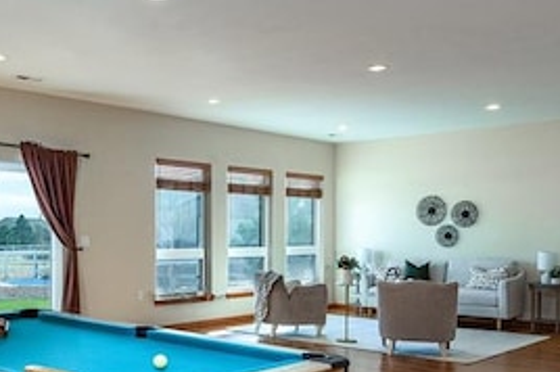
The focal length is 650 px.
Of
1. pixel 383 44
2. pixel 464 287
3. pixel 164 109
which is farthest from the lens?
pixel 464 287

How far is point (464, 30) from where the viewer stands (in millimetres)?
5169

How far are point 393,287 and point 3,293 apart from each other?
13.1 feet

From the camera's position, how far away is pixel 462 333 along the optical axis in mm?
8760

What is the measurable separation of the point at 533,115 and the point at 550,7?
15.3 ft

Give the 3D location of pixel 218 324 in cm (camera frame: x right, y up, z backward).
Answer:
(-82, -184, -853)

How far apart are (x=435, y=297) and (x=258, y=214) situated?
3435 mm

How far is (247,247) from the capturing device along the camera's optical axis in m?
9.50

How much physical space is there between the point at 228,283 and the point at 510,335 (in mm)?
3514

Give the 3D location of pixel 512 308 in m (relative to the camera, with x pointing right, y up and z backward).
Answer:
(2.85, -1.60, -9.08)

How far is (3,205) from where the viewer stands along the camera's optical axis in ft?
20.1

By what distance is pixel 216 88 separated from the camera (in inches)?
264

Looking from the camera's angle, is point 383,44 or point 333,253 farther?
point 333,253

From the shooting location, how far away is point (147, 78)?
6.09 metres

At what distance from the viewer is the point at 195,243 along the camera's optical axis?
28.2 feet

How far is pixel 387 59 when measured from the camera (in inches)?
232

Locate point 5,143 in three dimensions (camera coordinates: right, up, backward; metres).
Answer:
(-2.72, 0.45, -6.11)

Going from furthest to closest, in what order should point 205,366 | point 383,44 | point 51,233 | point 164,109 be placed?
point 164,109
point 51,233
point 383,44
point 205,366

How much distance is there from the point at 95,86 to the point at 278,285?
318 cm

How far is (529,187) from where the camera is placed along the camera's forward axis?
9.71 m

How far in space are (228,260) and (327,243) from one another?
8.13ft

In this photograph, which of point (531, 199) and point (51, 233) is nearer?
point (51, 233)

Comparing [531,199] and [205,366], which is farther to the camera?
[531,199]
